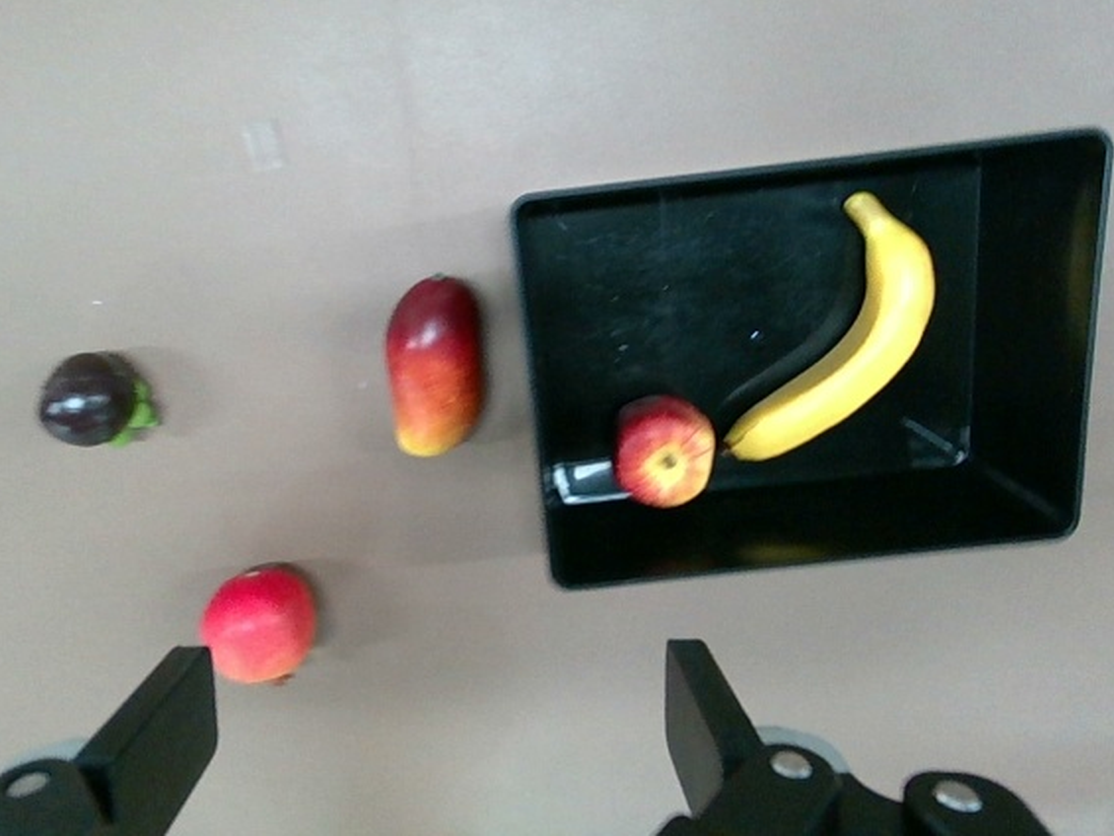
### How far away does the box sit from the point where this was shot?
1: 18.7 in
2: 11.9 in
1

### Give your best guess for how wide the round red fruit near column 257, row 624 is.
1: 3.2 in
2: 2.2 in
3: 1.5 in
1

### Estimate the distance from the camera to the round red fruit near column 257, row 624.
1: 10.2 in
2: 20.6 in
3: 41.7 in
2

### I'd like to know the distance between the round red fruit near column 257, row 624 and the dark purple fruit near column 93, row 401.
1: 11.2 in
2: 7.3 in
2

